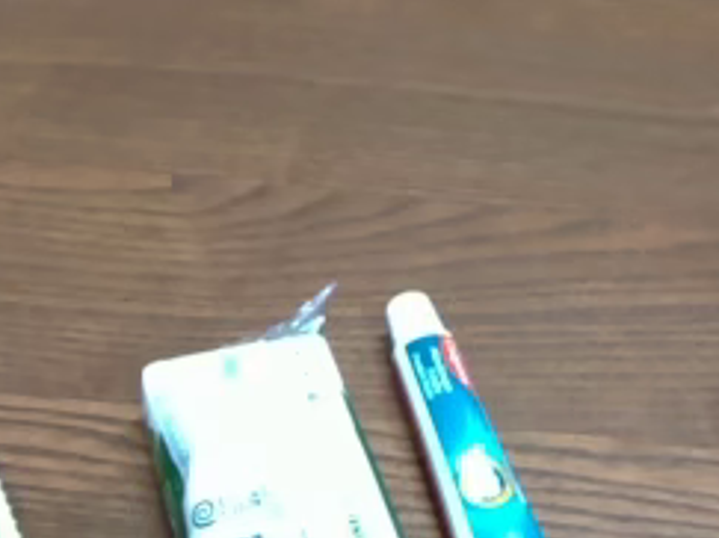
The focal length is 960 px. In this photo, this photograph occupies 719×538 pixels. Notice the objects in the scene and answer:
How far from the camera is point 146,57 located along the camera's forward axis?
18.61 inches

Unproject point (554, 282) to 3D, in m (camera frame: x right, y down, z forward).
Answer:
(0.075, 0.005, 0.368)

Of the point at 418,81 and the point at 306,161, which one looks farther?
the point at 418,81

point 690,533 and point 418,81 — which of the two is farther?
point 418,81

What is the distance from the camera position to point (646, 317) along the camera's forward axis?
0.358 metres

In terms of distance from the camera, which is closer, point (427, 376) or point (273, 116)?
point (427, 376)

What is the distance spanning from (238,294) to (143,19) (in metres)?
0.217

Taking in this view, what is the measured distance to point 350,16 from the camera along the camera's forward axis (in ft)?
1.720

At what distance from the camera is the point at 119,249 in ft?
1.196

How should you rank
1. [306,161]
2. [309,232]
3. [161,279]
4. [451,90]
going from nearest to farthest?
[161,279] < [309,232] < [306,161] < [451,90]

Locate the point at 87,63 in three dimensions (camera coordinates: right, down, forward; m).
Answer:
(-0.131, -0.099, 0.463)

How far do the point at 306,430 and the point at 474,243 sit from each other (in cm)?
13.9

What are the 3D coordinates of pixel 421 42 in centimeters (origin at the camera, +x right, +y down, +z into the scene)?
(3.4, -12.1, 50.6)

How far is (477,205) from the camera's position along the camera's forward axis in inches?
15.84

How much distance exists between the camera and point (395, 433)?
309 millimetres

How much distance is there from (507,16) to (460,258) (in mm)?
222

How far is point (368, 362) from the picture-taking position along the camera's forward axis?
0.331 metres

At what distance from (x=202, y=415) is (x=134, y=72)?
239 mm

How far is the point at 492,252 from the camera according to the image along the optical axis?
14.94 inches

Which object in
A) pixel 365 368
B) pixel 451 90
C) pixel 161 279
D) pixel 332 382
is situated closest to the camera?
pixel 332 382

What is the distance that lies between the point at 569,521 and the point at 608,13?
360 millimetres

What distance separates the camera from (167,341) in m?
0.331
